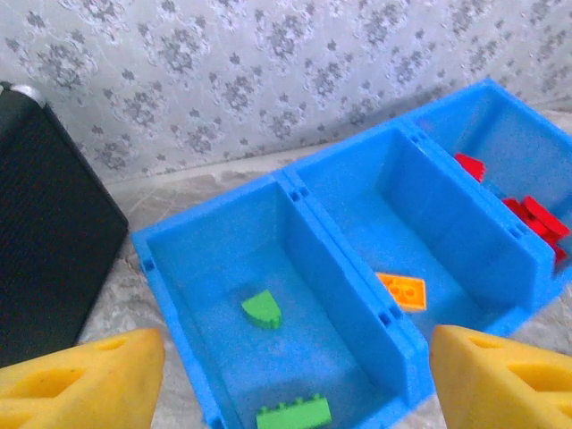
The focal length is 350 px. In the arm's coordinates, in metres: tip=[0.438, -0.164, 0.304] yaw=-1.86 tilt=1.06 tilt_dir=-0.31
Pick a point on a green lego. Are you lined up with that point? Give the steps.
Green lego: pixel (261, 307)
Going straight down, the gripper lands at: (282, 428)
Error right in the image ≈ -0.024 m
Error up in the image ≈ 0.103 m
Image right, in the arm's axes = (cos(yaw), sin(yaw)) = (cos(-1.86), sin(-1.86)) = (-0.285, -0.958)
Image up, in the arm's axes = (-sin(yaw), cos(yaw)) = (0.958, -0.285)
Move = error right × image right + error up × image up = -0.024 × (-0.285, -0.958) + 0.103 × (0.958, -0.285) = (0.106, -0.006) m
Goal = tip + move = (0.438, -0.164) + (0.106, -0.006) = (0.544, -0.170) m
Length of the move = √(0.106² + (-0.006)²) = 0.106 m
Lined up (within 0.02 m)? 0.106 ≥ 0.02, so no
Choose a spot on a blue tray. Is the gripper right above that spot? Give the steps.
Blue tray: pixel (382, 201)
Going straight down, the gripper lands at: (282, 428)
Error right in the image ≈ 0.126 m
Error up in the image ≈ 0.259 m
Image right, in the arm's axes = (cos(yaw), sin(yaw)) = (cos(-1.86), sin(-1.86)) = (-0.285, -0.958)
Image up, in the arm's axes = (-sin(yaw), cos(yaw)) = (0.958, -0.285)
Move = error right × image right + error up × image up = 0.126 × (-0.285, -0.958) + 0.259 × (0.958, -0.285) = (0.212, -0.195) m
Goal = tip + move = (0.438, -0.164) + (0.212, -0.195) = (0.650, -0.359) m
Length of the move = √(0.212² + (-0.195)²) = 0.288 m
Lined up (within 0.02 m)? 0.288 ≥ 0.02, so no
